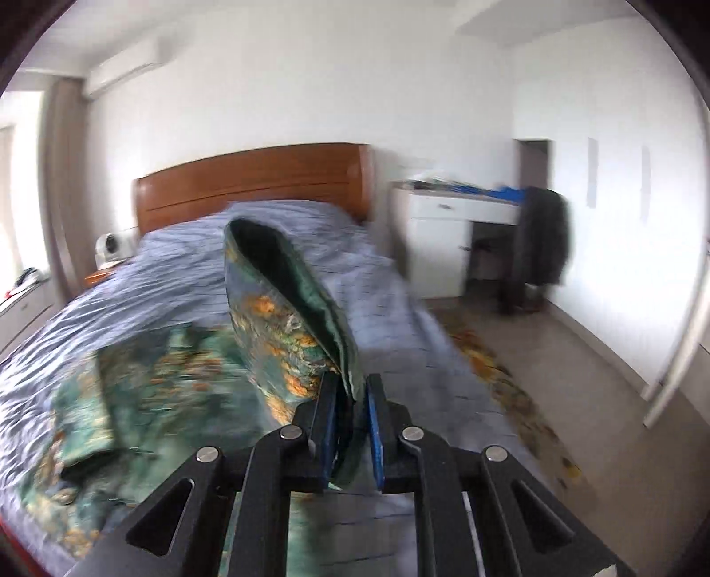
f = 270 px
Does the spot at (433,121) fall at a range of less than 0.8 metres from the camera? Answer in JSON.
=> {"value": false}
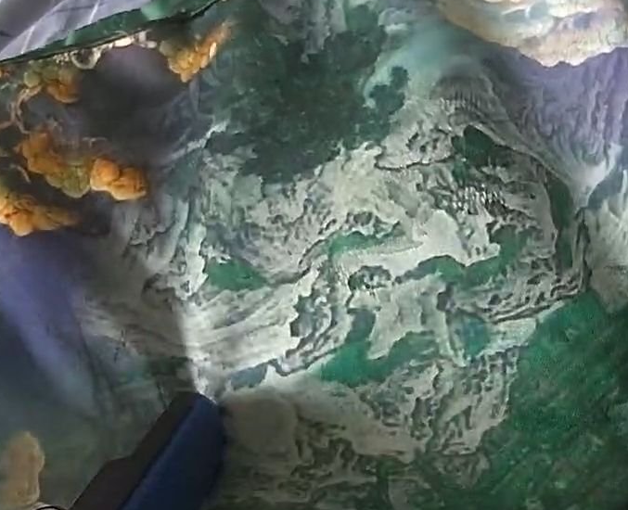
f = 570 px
Does the spot at (429,437) fall at a range of less than 0.04 metres from the camera? Answer in JSON.
=> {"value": false}
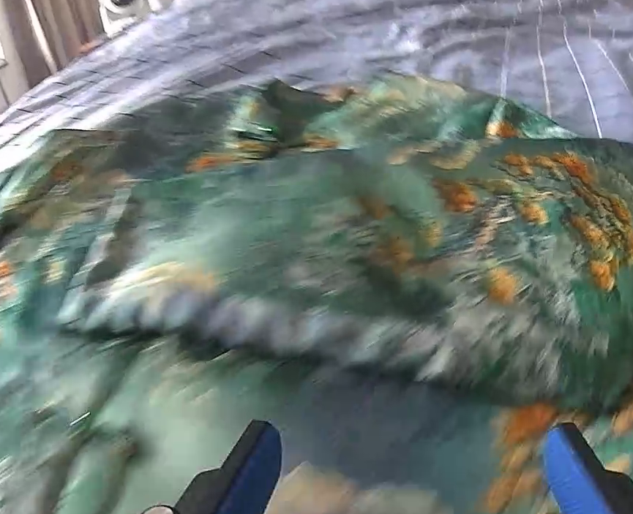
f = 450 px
Does the spot at (428,411) fall at a range of less than 0.13 metres from the camera? Answer in JSON.
=> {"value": false}
